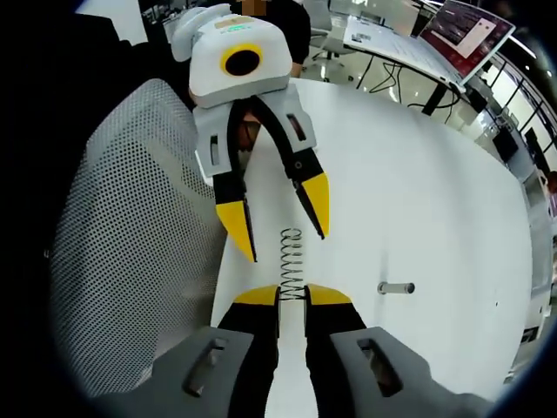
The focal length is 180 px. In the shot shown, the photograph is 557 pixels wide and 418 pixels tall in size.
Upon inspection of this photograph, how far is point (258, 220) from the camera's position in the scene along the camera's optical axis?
0.222 m

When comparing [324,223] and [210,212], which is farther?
[210,212]

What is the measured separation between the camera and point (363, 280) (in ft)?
0.637

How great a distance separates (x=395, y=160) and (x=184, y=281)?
1.180ft

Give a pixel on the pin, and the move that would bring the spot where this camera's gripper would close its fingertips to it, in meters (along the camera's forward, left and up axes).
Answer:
(396, 288), offset (0.030, -0.113, -0.024)

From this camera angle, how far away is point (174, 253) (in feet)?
0.565

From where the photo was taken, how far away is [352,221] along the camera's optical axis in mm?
224

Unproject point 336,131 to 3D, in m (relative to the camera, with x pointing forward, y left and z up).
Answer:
(0.285, -0.086, 0.127)

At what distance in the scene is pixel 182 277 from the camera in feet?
0.593

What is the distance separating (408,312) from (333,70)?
253.0cm

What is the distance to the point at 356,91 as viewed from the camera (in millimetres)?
348

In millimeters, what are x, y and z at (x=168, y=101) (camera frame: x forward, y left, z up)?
(131, 113, 103)

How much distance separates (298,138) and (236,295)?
174mm

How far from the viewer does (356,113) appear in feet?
1.018

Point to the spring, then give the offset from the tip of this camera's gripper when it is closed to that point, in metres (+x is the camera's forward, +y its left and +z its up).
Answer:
(291, 256), offset (0.080, -0.004, 0.006)

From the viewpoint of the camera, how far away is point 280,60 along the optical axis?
0.312 ft

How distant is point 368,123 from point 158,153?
0.340 m

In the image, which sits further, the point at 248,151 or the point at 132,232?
the point at 248,151

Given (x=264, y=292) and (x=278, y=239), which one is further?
(x=278, y=239)
